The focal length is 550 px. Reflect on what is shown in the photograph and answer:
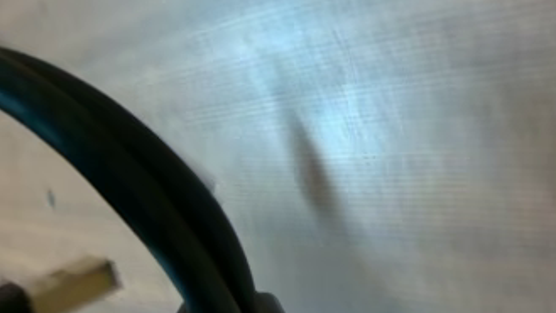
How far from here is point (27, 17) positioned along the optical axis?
36.6 cm

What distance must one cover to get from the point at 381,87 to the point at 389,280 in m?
0.071

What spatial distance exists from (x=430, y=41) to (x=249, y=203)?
0.107 meters

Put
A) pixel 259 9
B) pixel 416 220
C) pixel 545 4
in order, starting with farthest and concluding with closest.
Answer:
pixel 259 9, pixel 416 220, pixel 545 4

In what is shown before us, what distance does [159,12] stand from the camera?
28.0 centimetres

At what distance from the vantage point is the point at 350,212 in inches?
8.56

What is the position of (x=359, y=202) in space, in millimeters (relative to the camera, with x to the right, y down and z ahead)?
(31, 17, 215)

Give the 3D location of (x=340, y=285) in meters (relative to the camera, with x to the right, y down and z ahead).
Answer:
(0.024, 0.050, 0.223)

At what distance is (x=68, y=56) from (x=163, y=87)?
95mm

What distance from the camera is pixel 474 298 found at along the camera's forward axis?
0.628ft

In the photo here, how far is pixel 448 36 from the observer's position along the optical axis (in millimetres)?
188

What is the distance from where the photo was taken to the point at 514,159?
0.179m

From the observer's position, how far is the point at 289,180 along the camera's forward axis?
0.235 meters

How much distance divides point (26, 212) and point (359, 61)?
0.283m

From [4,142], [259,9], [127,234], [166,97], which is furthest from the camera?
[4,142]

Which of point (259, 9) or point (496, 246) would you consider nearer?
point (496, 246)

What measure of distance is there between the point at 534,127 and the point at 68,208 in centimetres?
27.7

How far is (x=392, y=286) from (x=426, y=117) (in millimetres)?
63

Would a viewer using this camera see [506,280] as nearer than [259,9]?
Yes

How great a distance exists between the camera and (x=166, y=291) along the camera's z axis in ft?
0.952

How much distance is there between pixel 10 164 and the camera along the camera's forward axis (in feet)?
1.293

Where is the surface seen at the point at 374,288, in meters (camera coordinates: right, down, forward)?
(0.036, 0.049, 0.214)
